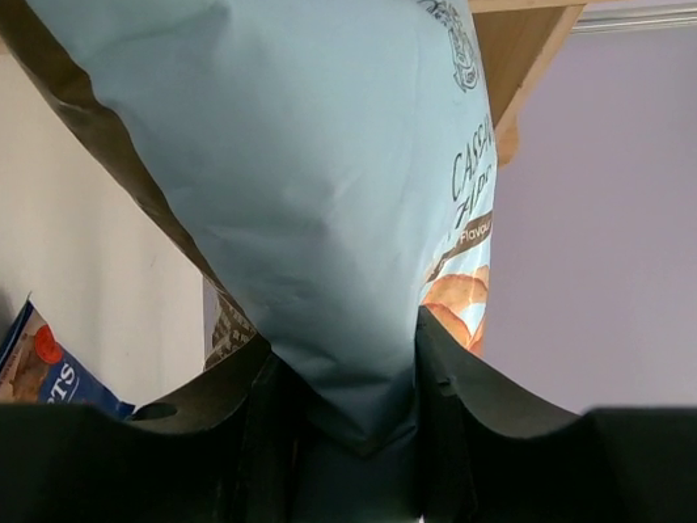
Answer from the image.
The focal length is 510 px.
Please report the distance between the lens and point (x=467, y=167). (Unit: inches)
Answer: 4.5 in.
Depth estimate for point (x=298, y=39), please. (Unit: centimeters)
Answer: The camera is 7.7 cm from point (x=298, y=39).
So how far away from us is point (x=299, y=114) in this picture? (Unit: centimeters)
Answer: That's 7.7 cm.
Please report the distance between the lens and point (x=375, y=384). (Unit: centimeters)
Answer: Approximately 10.0 cm.
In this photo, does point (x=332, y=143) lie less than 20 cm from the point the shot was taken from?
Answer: Yep.
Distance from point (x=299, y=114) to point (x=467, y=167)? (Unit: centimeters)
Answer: The distance is about 5.1 cm.
